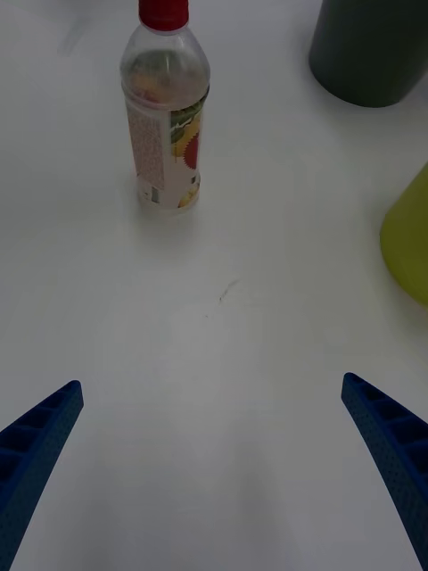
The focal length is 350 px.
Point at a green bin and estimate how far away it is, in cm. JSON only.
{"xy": [409, 237], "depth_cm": 35.0}
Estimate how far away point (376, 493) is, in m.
0.310
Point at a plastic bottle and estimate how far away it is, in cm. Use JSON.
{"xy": [166, 115], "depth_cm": 25.9}
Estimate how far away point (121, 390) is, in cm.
31.3
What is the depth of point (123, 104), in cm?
43.3
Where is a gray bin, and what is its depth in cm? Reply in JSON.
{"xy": [370, 49], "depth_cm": 41.0}
